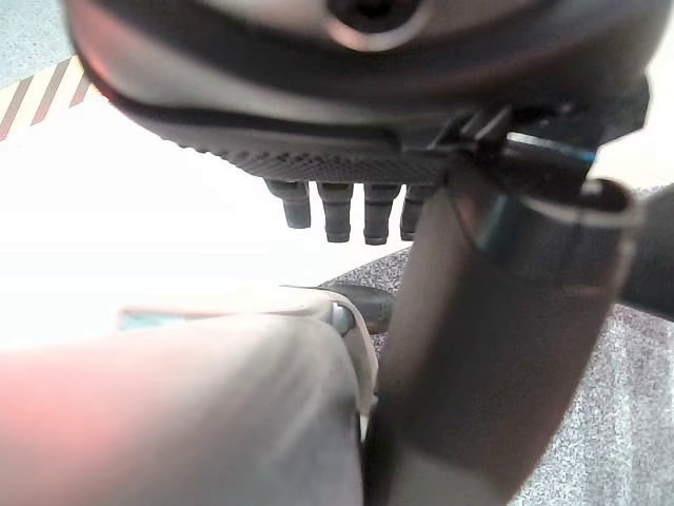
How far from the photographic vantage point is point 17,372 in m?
0.07

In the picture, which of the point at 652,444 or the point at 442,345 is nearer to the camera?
the point at 442,345

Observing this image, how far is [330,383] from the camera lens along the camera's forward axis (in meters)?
0.10

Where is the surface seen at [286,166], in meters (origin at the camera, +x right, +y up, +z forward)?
(-0.015, 0.023, 0.072)

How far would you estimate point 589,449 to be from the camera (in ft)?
1.57

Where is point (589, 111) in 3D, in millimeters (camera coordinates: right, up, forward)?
(42, 27, 56)

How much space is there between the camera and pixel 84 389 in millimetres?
66

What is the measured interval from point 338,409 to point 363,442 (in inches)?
0.45

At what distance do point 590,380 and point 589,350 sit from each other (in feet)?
1.84

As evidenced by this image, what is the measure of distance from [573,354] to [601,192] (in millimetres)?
30

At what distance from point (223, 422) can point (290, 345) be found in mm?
33

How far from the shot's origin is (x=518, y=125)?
57 millimetres

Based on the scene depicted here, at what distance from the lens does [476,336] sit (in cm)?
6.2

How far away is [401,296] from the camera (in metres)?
0.08

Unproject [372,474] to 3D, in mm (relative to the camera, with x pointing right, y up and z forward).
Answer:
(5, -55, 84)

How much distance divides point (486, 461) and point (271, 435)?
0.153 feet

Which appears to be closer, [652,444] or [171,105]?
[171,105]

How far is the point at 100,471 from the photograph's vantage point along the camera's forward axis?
0.05 metres

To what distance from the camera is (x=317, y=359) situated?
0.10 metres
